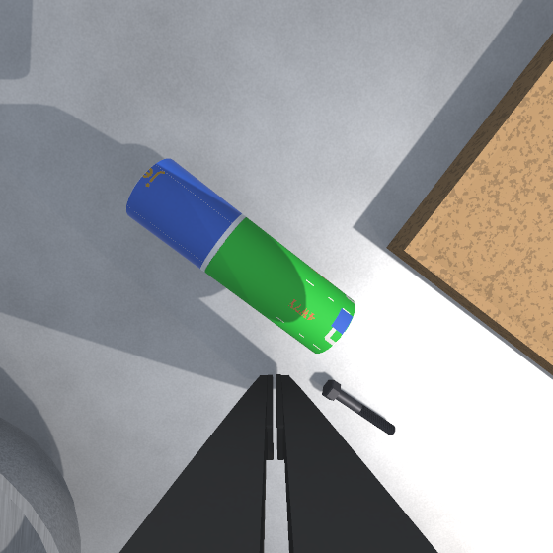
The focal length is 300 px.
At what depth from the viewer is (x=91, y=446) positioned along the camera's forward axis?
11.2 cm

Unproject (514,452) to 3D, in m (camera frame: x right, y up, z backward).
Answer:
(0.094, -0.069, -0.117)

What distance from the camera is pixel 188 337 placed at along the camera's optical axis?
4.19 inches

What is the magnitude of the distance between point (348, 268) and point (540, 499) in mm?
125

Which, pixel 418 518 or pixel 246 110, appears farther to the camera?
pixel 418 518

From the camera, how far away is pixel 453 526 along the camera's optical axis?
4.80 inches

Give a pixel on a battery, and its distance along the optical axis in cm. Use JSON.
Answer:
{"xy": [239, 255], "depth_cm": 8.1}

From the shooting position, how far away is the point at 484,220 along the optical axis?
10.0 centimetres

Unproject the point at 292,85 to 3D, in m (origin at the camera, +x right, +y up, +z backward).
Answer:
(0.005, 0.060, -0.094)

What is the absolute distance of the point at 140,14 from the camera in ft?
0.296

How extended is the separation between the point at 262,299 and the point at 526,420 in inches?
4.56

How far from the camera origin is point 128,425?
0.111 metres

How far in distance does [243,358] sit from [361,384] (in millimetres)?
45

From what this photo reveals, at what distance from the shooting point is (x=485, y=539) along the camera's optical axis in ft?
0.404

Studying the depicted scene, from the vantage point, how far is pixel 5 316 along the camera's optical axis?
0.339 ft

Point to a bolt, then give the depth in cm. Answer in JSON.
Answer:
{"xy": [356, 406], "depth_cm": 10.7}

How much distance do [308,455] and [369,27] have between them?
0.120 metres
